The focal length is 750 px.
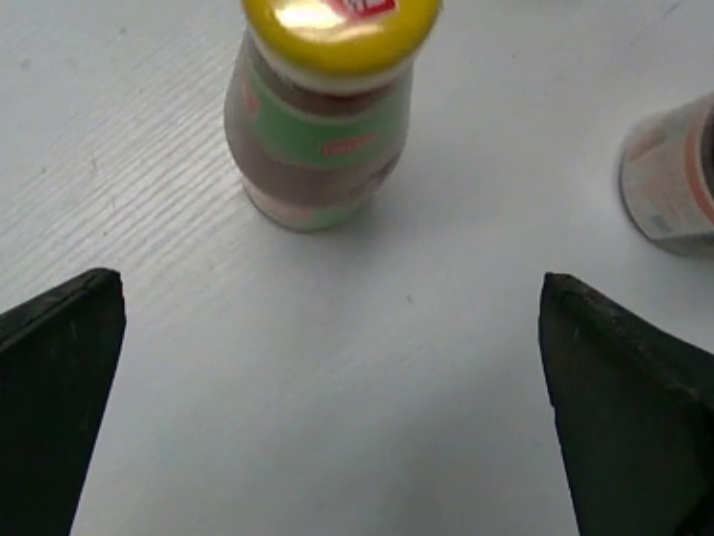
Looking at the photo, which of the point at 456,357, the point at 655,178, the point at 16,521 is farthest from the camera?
the point at 456,357

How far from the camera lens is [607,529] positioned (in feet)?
0.366

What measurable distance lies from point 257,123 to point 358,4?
5.6cm

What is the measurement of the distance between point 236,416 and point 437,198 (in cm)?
11.7

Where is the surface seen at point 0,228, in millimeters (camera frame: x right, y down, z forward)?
(-138, -15, 290)

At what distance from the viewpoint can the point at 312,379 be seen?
300 mm

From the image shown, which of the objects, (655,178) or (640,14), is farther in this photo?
(640,14)

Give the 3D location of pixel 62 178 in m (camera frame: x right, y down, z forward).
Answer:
(-0.116, -0.035, 0.293)

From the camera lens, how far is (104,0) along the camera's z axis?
296 mm

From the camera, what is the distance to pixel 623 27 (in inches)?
12.48

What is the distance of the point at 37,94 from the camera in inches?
11.53

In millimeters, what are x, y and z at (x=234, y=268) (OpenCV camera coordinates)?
(-48, 0, 298)

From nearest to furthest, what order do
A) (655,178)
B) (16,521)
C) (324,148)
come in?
(16,521) → (324,148) → (655,178)

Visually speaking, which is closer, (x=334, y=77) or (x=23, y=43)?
(x=334, y=77)

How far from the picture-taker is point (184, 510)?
293 millimetres

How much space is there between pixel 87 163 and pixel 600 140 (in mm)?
211

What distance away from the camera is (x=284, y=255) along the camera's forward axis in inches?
11.80

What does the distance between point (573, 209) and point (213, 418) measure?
0.168 meters

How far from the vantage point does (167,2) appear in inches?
11.76

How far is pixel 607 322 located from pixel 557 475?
212 mm

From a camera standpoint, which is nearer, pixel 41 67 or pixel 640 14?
pixel 41 67

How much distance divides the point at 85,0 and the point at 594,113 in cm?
21.6

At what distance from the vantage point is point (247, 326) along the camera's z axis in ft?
0.977
